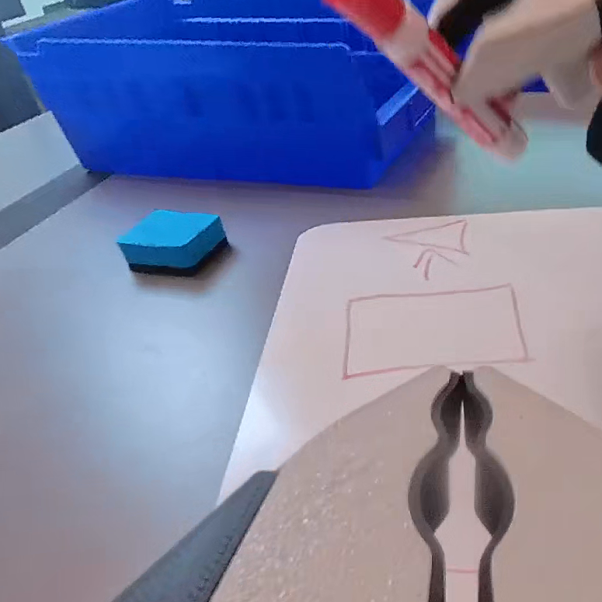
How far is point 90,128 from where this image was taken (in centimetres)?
60.3

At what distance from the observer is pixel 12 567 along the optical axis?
261 millimetres

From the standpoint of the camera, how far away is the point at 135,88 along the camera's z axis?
554 mm

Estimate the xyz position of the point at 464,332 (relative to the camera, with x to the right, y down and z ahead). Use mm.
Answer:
(89, 18, 330)

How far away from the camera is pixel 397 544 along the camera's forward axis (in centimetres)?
7.8

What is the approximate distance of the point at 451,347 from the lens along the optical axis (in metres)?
0.32

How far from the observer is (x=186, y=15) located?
0.73 meters

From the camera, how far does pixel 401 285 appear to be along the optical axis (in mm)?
384

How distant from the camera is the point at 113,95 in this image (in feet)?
1.87

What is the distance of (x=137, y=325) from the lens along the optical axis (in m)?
0.40
